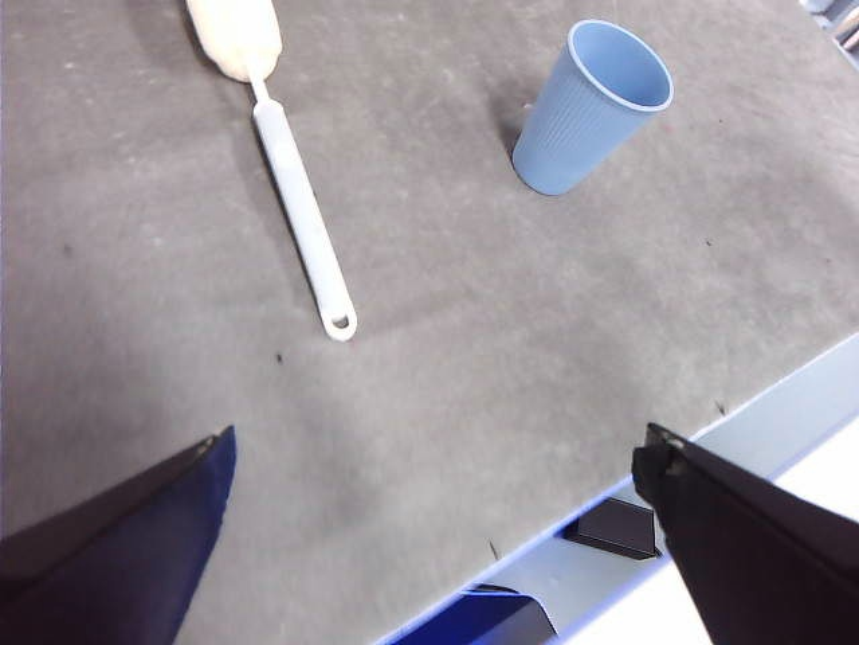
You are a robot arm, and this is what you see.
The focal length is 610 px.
To bring the jaws onto the cup at (x=622, y=67) vertically in the wrist view, the gripper should travel 9.0 cm up.
In this image, the cup at (x=622, y=67) sits on the gripper's right.
Distance from the claw tips to the handle at (x=336, y=305) is estimated at 23.5 cm.
The gripper's remaining advance to be level with the cup at (x=622, y=67) is 37.3 cm.
